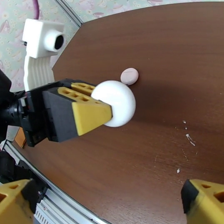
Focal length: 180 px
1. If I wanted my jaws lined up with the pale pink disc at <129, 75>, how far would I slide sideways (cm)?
4.0 right
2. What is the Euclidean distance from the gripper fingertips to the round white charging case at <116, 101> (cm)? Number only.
10.2
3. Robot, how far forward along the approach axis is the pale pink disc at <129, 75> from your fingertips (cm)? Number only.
37.4
